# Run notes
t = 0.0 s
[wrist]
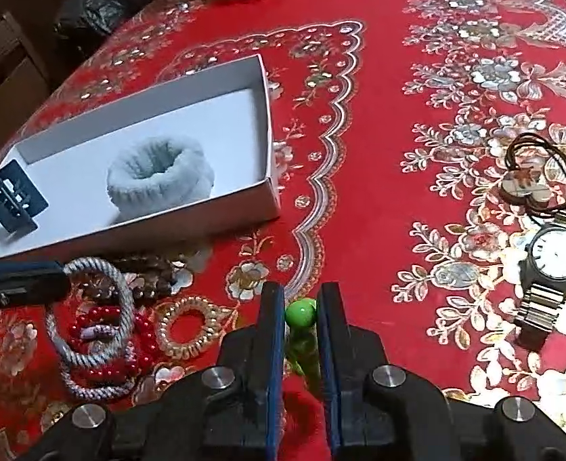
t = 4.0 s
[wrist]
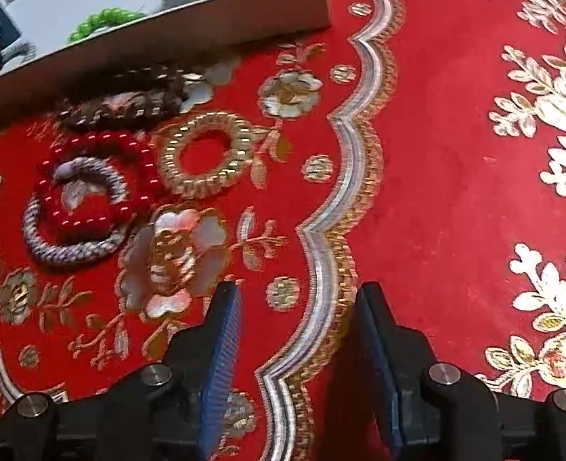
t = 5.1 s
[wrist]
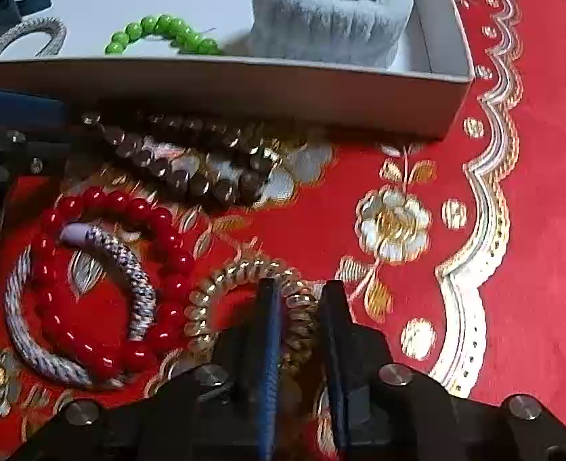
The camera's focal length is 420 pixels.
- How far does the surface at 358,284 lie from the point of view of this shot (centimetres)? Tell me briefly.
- I'd say 13.8 centimetres.
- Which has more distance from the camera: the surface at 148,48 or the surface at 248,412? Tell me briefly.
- I think the surface at 148,48.
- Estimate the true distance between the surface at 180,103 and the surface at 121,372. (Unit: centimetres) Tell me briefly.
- Somewhere around 11.2 centimetres.
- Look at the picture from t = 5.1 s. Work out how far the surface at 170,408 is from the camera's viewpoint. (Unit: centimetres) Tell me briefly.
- Looks like 7.2 centimetres.
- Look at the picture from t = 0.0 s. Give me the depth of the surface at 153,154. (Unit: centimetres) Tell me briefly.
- 30.7 centimetres.
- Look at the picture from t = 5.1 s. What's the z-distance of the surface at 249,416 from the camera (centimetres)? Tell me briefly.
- Around 7.5 centimetres.
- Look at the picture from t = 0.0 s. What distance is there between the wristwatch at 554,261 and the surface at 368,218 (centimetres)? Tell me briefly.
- That's roughly 12.0 centimetres.
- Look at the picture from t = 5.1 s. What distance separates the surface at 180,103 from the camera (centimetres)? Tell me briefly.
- 17.1 centimetres, roughly.
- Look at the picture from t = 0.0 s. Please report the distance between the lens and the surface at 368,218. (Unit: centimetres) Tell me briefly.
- Around 26.5 centimetres.
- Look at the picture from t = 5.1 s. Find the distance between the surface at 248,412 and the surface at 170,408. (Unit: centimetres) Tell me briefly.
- That's roughly 1.5 centimetres.
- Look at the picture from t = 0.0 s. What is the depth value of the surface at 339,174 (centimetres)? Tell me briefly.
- Somewhere near 30.1 centimetres.
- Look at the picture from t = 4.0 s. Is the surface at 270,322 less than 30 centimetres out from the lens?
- Yes.
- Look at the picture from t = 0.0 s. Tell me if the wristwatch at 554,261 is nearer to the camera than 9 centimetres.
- No.
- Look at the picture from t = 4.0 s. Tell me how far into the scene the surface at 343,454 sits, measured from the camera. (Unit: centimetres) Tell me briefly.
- 11.4 centimetres, roughly.
